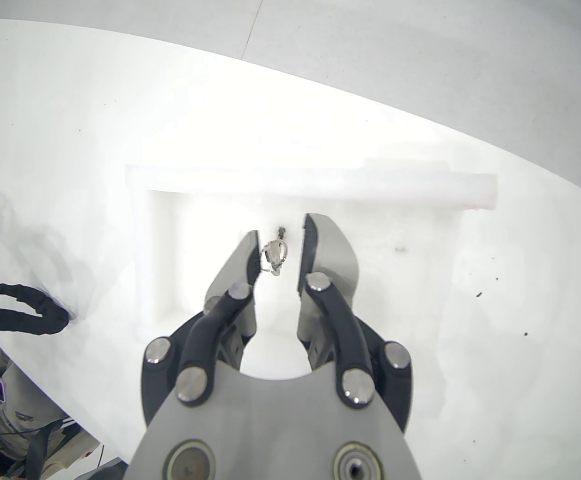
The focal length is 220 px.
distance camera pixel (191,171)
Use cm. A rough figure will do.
About 16 cm

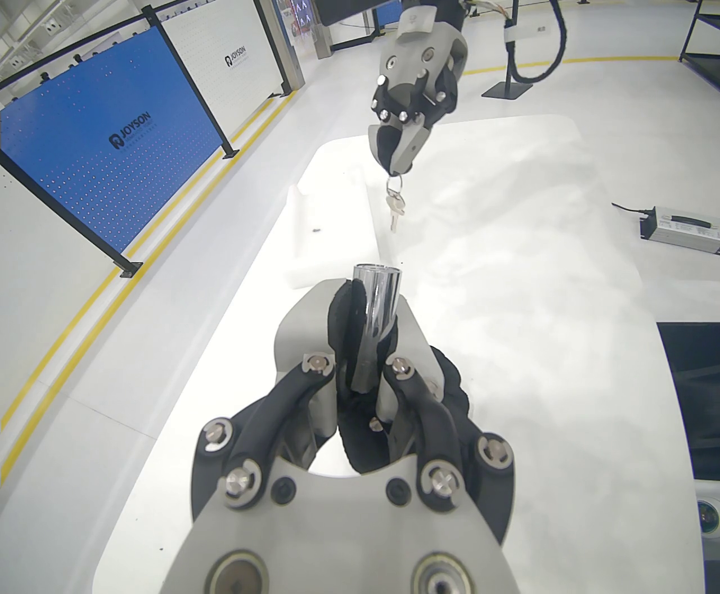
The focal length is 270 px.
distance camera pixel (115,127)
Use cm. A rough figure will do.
About 167 cm

